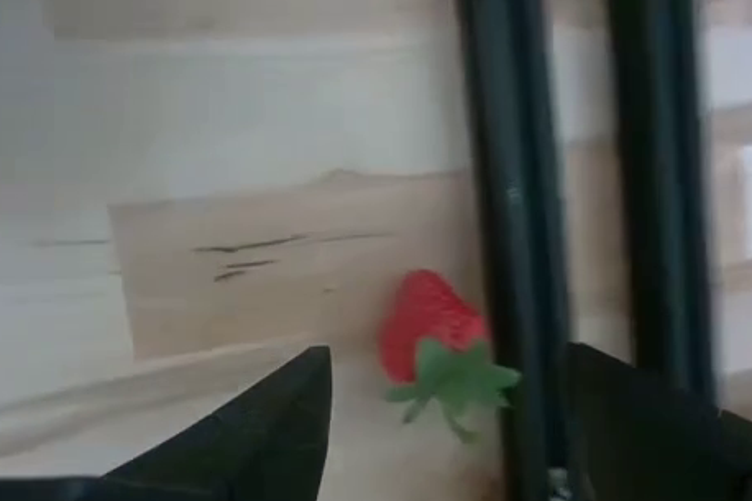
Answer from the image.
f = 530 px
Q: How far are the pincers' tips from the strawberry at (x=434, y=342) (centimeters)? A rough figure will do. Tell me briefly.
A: Estimated at 4 centimetres.
